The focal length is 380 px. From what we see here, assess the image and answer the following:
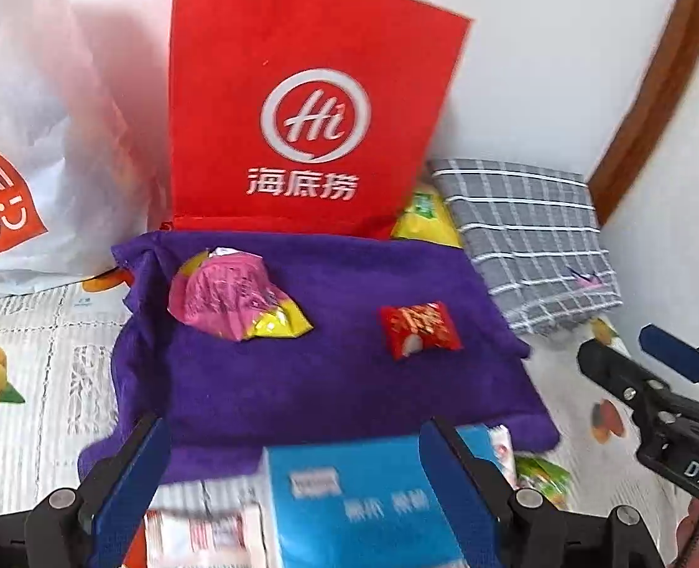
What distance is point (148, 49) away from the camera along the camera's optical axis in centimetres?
27.3

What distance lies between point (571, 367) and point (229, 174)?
422 millimetres

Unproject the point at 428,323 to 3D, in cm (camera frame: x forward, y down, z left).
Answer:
(33.8, 3.5, -7.1)

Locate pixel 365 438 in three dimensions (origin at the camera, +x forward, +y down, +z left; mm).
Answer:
(268, 114, -14)

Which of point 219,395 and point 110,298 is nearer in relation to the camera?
point 219,395

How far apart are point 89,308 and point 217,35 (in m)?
0.243

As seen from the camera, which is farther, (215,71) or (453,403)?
(453,403)

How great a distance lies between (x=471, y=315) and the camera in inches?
14.92

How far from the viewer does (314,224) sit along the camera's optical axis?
0.361 m

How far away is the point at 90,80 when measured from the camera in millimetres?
208

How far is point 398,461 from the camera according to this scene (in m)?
0.204

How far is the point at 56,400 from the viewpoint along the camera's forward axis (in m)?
0.210

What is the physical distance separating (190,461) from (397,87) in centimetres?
30.5

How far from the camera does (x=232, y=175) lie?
298 millimetres

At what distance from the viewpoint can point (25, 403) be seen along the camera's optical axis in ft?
0.649

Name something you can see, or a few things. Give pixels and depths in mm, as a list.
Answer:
- grey checked cloth (532, 236): 474 mm
- red paper bag (308, 99): 264 mm
- purple towel (327, 373): 298 mm
- blue box (364, 510): 178 mm
- small red candy packet (420, 328): 333 mm
- yellow snack bag (426, 218): 422 mm

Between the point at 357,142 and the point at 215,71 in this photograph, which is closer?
the point at 215,71

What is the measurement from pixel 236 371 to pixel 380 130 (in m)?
0.227
